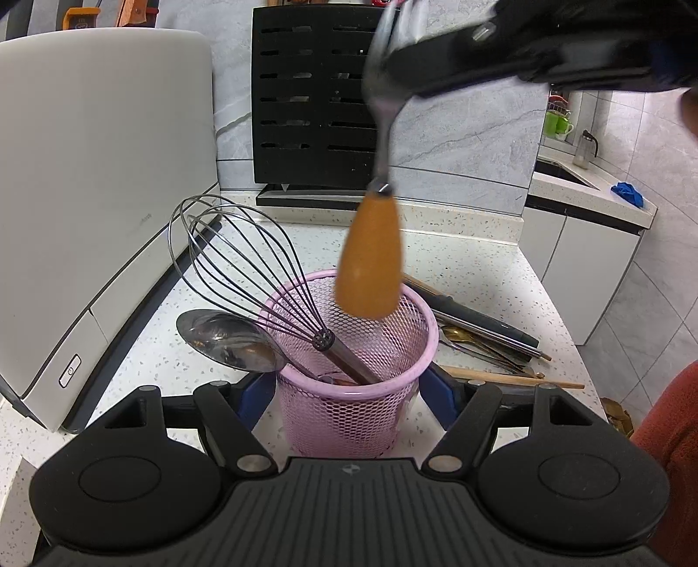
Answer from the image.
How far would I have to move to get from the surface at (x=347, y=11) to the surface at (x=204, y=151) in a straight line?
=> 24.0 centimetres.
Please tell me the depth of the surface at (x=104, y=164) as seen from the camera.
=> 18.4 centimetres.
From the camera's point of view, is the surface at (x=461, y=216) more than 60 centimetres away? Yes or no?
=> No.
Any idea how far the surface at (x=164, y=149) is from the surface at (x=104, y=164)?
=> 9.2 centimetres.
